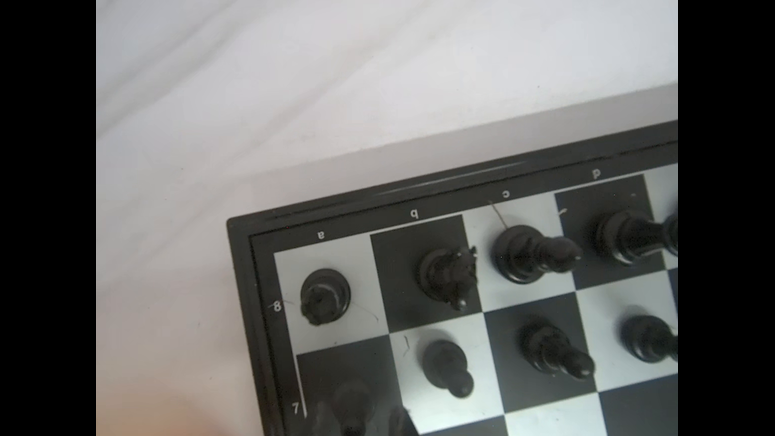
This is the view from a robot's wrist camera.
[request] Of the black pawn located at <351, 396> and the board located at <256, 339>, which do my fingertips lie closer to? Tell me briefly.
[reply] the black pawn
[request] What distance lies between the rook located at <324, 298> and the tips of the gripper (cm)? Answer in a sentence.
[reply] Distance is 3.6 cm.
